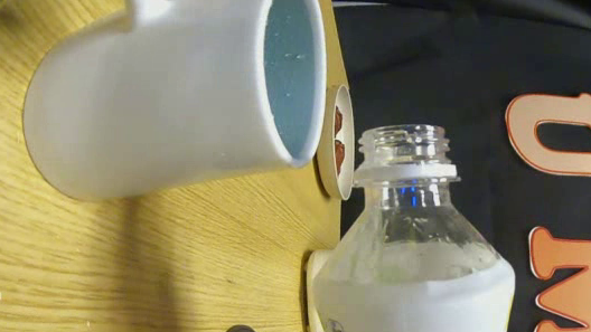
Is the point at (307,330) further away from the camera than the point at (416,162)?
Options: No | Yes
Yes

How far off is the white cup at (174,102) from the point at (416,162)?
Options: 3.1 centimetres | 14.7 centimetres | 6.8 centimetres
6.8 centimetres

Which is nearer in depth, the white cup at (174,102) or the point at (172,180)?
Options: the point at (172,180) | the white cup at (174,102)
the white cup at (174,102)

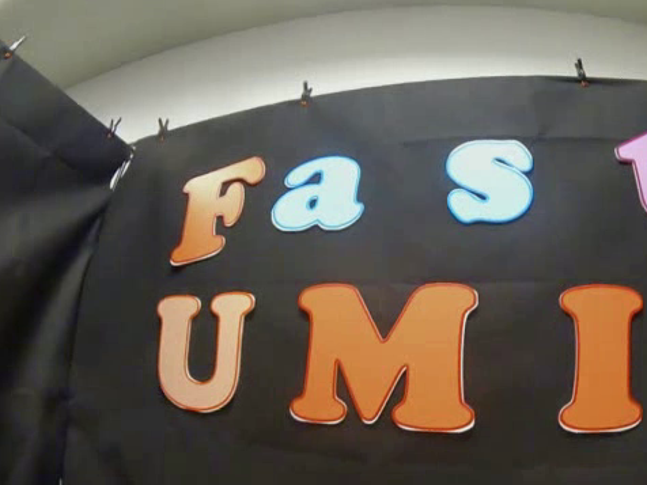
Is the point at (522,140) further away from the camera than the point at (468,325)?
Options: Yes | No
Yes

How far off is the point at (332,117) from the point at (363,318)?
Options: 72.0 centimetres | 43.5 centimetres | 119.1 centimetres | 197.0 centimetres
72.0 centimetres

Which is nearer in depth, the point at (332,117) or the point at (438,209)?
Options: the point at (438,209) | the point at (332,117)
the point at (438,209)

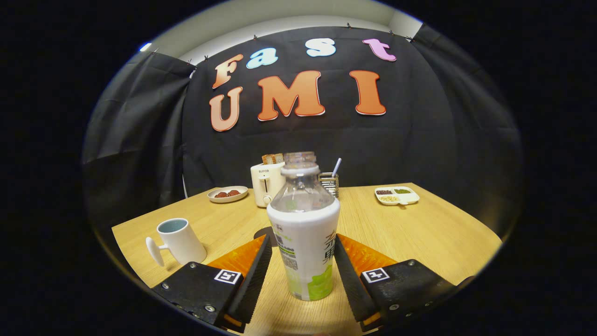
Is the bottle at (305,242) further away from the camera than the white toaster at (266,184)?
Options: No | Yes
No

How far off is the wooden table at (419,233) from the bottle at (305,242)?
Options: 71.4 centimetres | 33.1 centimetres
33.1 centimetres

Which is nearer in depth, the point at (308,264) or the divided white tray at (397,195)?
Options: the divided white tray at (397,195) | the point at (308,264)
the point at (308,264)

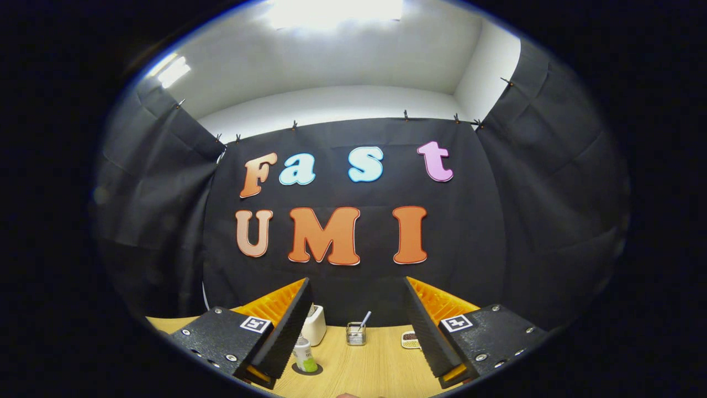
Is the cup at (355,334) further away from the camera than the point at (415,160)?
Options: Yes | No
No

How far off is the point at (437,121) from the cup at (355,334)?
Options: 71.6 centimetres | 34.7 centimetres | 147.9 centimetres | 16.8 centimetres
147.9 centimetres

